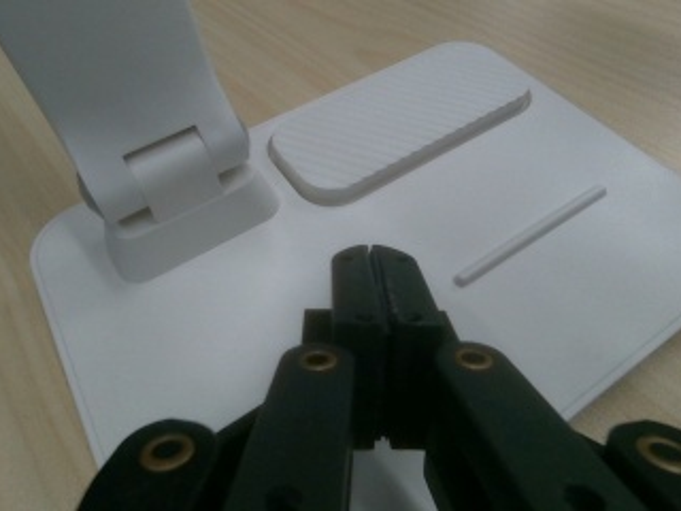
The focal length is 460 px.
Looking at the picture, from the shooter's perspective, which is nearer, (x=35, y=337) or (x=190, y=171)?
(x=190, y=171)

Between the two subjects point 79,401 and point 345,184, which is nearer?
point 79,401

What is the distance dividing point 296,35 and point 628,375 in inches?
7.64

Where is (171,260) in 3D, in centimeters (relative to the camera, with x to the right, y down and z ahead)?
(-4.5, 0.1, 12.1)

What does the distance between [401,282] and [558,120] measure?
0.10 metres

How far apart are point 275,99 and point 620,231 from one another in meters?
0.13

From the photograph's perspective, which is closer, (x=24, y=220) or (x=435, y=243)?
(x=435, y=243)

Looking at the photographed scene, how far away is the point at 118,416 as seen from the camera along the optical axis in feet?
0.33

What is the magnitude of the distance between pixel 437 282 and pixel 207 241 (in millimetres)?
62

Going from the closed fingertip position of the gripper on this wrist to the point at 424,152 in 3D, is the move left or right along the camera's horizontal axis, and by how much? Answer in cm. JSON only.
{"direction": "right", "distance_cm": 2.0}

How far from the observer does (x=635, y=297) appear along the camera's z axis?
0.387ft

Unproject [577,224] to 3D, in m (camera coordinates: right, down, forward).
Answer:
(0.066, -0.009, 0.130)

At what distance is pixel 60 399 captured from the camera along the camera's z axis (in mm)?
119

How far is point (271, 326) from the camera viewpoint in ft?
0.37

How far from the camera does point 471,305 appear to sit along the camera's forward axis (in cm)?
11.6

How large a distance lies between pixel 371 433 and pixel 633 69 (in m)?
0.20

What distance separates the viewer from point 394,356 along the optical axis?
74 mm

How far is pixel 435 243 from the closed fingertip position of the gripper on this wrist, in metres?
0.03

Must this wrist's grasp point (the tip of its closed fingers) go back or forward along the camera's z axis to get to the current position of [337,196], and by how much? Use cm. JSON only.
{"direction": "forward", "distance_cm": 2.1}

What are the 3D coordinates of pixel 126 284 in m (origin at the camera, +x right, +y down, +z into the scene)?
(-0.056, 0.008, 0.120)

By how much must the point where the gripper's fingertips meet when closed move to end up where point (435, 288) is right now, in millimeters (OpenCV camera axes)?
(19, 2, 6)

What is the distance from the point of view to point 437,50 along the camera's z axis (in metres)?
0.17

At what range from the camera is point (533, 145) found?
5.78 inches

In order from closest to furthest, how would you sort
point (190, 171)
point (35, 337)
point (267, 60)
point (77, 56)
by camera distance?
point (77, 56)
point (190, 171)
point (35, 337)
point (267, 60)

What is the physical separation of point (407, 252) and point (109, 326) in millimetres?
79

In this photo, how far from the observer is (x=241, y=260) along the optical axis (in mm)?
123

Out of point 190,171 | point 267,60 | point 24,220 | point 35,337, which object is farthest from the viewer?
point 267,60
